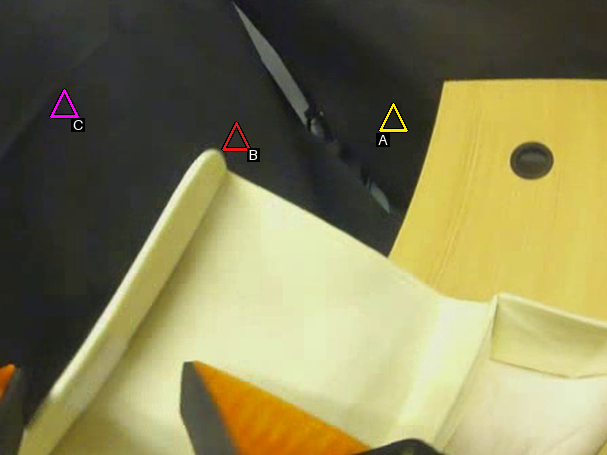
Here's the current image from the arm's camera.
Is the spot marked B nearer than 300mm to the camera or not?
No

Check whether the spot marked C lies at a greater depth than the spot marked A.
No

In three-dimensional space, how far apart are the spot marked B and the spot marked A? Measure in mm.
About 310mm

